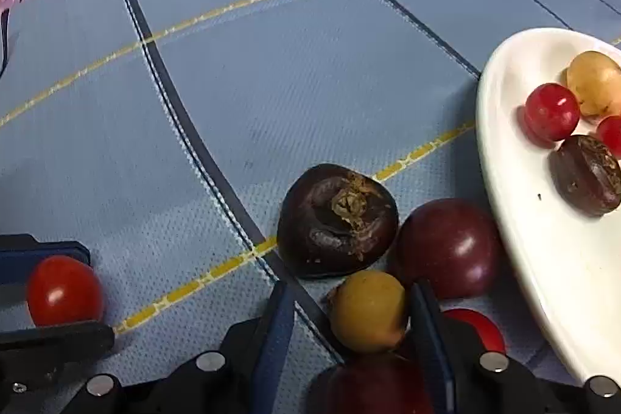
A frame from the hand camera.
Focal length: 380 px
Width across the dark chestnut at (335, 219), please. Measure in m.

0.045

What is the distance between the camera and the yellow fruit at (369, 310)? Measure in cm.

11.6

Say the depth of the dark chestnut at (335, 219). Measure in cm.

13.3

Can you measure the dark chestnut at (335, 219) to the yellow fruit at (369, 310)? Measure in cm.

3.5

